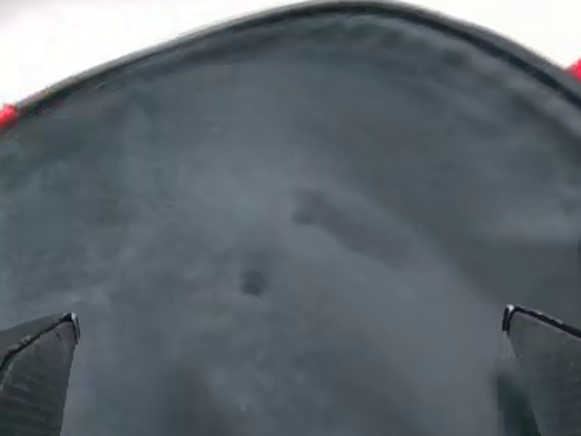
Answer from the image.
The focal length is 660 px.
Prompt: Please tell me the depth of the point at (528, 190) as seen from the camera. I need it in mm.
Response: 160 millimetres

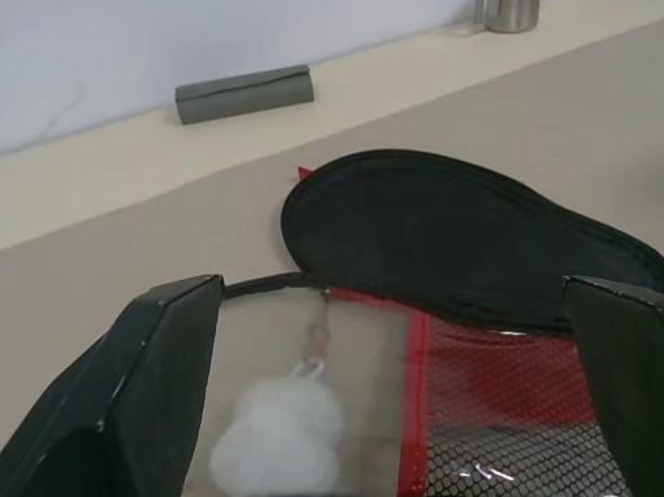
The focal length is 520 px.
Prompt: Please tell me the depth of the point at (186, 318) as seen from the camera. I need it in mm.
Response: 82 millimetres

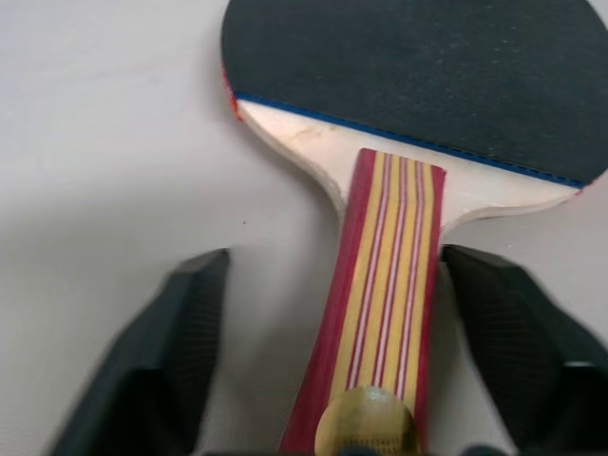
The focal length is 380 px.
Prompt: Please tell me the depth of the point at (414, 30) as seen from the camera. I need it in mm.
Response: 133 millimetres

